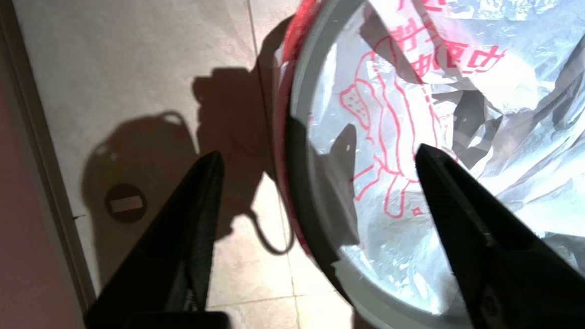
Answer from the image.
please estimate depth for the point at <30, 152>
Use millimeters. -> 449 mm
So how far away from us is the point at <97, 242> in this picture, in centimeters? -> 48.1 cm
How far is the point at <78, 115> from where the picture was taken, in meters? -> 0.466 m
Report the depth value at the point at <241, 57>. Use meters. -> 0.464 m
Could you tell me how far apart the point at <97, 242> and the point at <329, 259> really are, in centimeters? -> 42.9 cm
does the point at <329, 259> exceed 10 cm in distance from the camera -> yep
